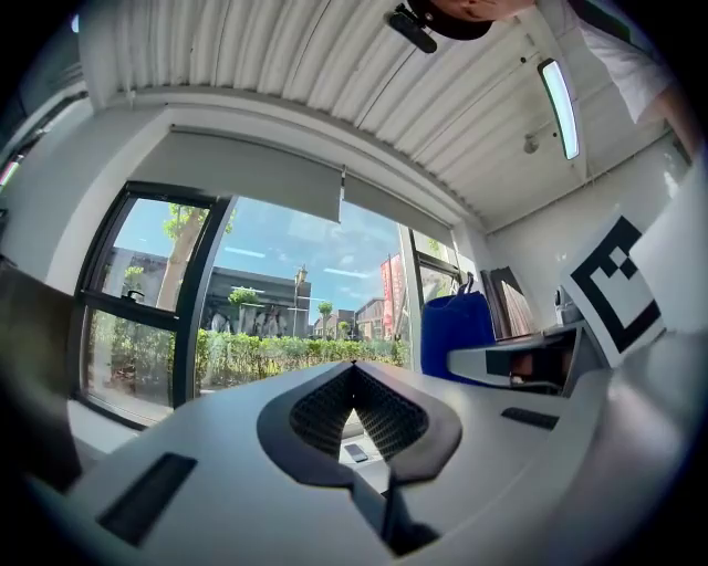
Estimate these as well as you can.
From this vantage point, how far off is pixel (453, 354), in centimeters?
14.6 cm.
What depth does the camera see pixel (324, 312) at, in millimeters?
1162 mm.
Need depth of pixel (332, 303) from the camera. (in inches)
47.6 in.
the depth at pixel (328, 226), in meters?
1.370 m.
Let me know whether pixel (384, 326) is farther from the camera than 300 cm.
No.
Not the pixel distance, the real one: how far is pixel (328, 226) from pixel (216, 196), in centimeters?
88.1 cm.
